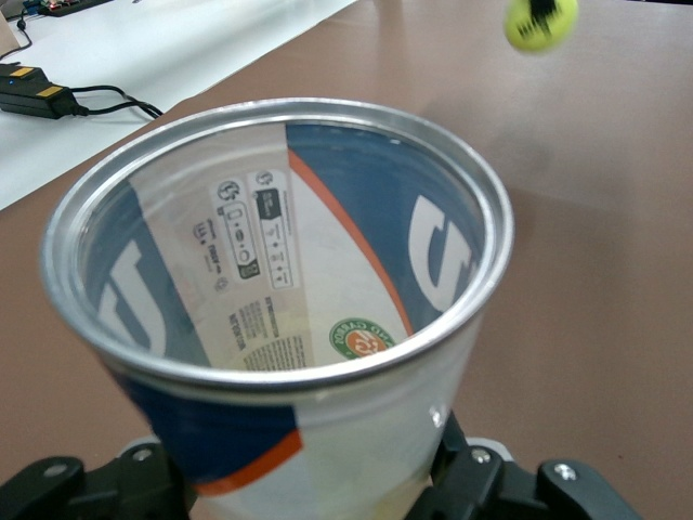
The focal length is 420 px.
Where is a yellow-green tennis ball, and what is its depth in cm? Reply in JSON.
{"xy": [543, 33], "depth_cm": 37.1}
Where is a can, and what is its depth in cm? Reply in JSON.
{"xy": [277, 268], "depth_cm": 15.9}
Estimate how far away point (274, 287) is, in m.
0.16
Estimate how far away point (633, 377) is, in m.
0.27
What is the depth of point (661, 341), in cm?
28.6
